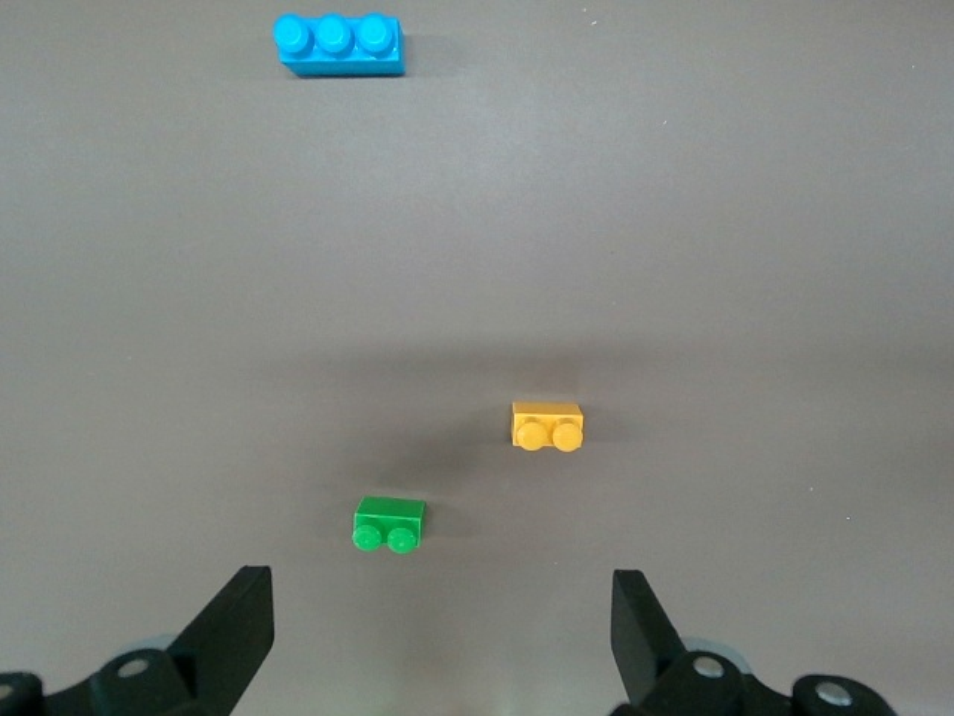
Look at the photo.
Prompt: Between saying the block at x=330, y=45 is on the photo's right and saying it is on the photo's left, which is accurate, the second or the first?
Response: The second.

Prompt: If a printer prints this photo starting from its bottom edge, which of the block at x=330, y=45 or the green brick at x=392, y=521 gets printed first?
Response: The green brick.

